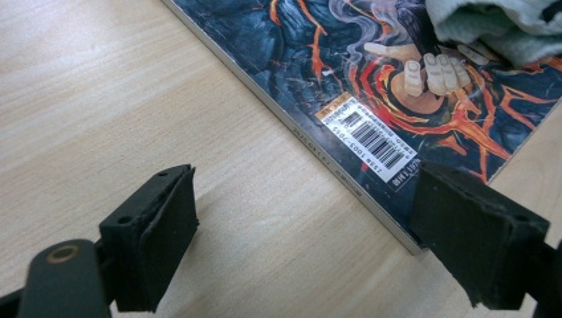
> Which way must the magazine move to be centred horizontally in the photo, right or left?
left
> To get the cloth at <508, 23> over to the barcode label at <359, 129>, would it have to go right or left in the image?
left
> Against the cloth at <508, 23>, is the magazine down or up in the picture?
down
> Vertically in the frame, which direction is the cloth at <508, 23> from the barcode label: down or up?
up
